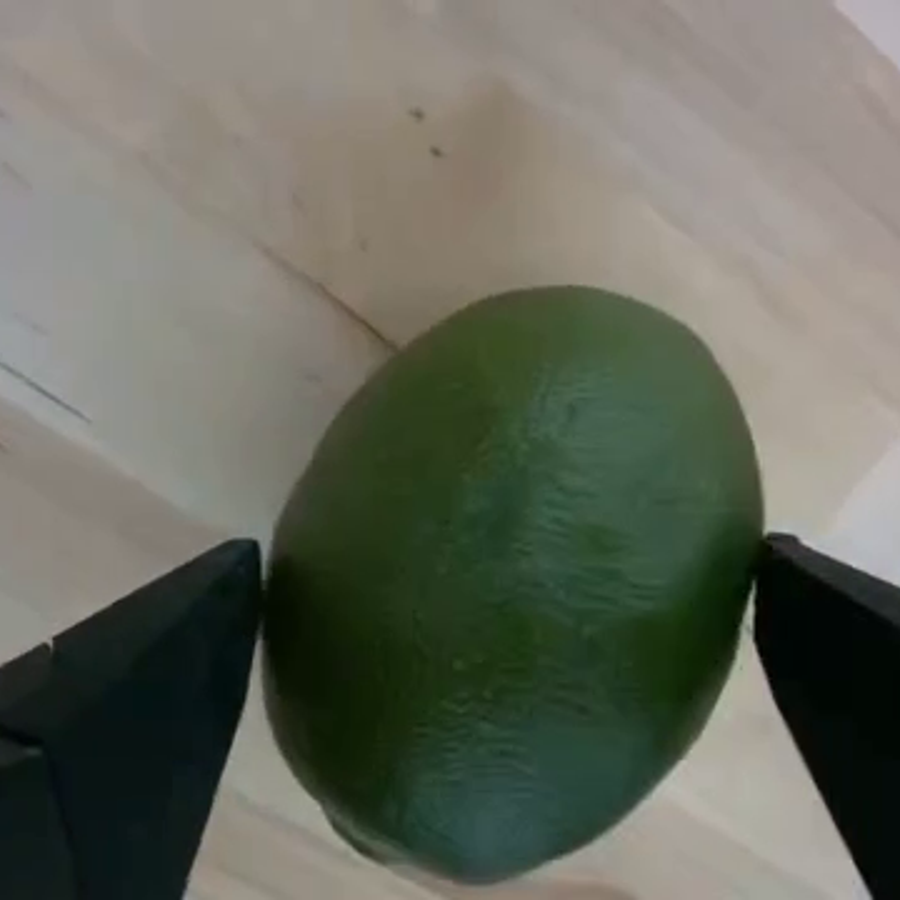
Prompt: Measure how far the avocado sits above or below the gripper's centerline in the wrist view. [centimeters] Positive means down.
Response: -0.7

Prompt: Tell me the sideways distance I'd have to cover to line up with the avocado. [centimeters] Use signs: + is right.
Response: -0.2

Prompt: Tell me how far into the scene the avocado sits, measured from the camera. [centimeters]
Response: 9.6

